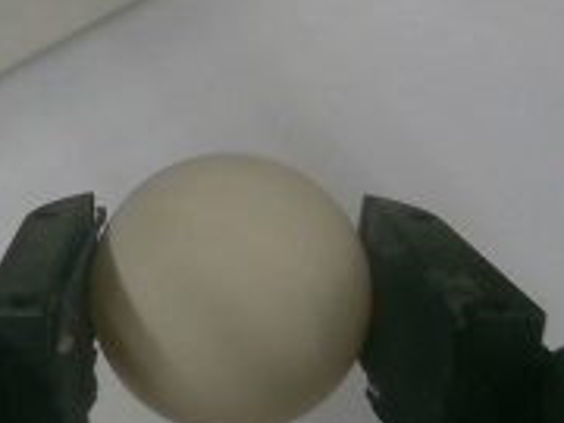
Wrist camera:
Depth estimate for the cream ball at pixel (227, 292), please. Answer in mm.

73 millimetres from the camera.

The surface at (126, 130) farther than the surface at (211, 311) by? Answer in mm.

I'd say 212 millimetres.

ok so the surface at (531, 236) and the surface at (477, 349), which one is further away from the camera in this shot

The surface at (531, 236) lies farther out.

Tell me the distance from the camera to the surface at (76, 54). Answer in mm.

It's 294 millimetres away.

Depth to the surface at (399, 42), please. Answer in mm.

Looks like 321 millimetres.

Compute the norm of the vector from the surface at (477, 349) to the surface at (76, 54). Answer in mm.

About 263 millimetres apart.

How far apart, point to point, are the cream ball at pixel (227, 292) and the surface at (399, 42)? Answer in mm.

My estimate is 268 millimetres.

